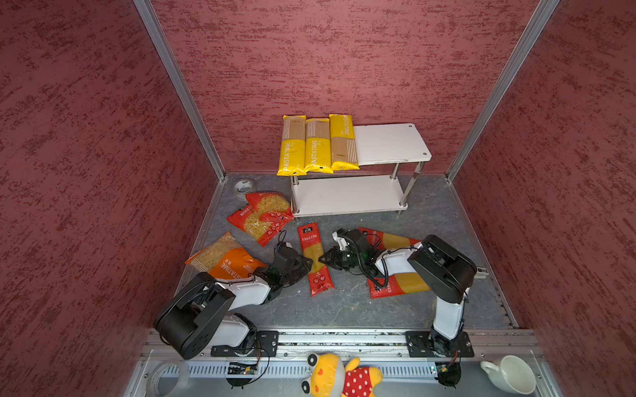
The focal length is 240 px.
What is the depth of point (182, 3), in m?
0.72
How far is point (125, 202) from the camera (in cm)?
67.2
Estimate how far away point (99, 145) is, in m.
0.59
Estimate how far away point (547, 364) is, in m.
0.73
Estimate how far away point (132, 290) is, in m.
0.70
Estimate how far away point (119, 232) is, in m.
0.65
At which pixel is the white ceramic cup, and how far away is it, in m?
(511, 374), 0.699 m
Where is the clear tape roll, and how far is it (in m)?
(166, 377), 0.700 m
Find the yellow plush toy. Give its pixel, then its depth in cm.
(328, 375), 64.2 cm
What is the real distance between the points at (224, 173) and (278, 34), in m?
0.73
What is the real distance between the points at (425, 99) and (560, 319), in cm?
83.0
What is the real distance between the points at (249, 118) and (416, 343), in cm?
103.3
